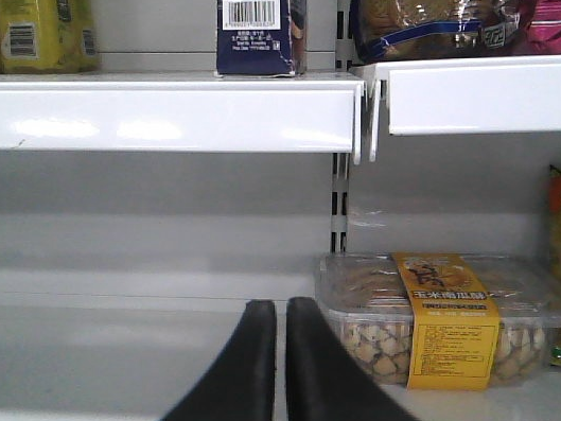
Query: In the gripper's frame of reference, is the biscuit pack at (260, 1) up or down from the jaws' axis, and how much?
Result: 7 cm up.
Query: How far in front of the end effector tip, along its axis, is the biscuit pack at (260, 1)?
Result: About 20 cm.
